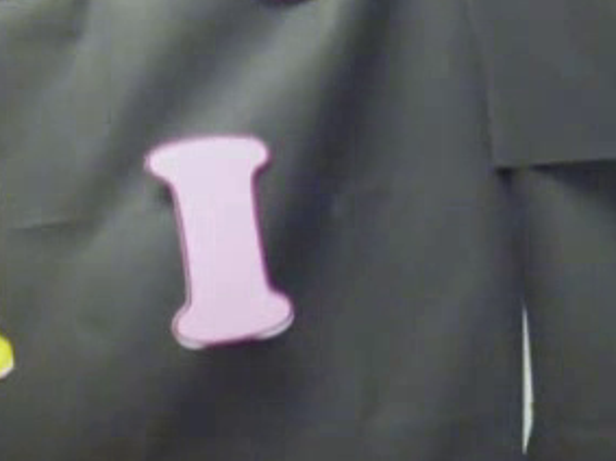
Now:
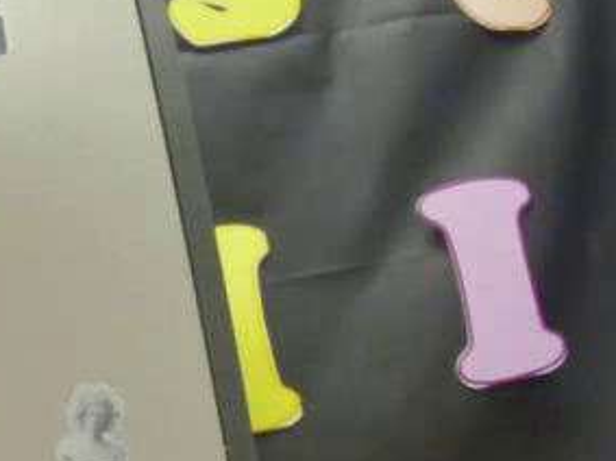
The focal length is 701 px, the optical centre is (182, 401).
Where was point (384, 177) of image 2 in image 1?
[121, 131]
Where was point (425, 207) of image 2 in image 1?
[154, 163]
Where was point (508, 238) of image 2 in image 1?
[239, 198]
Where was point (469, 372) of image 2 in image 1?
[185, 332]
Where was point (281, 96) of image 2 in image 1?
[28, 47]
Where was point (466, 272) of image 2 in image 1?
[191, 231]
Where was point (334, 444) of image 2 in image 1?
[43, 399]
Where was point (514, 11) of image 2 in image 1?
out of view
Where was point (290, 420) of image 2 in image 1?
out of view
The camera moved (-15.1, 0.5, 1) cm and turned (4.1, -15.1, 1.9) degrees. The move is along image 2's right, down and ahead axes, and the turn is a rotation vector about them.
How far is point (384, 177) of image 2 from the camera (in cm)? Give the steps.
Match in image 1: (121, 131)
Lens distortion: too large to triangulate
Estimated depth ≈ 95.4 cm
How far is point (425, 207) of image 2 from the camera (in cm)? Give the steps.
Match in image 1: (154, 163)
Lens distortion: too large to triangulate
Estimated depth ≈ 93.5 cm
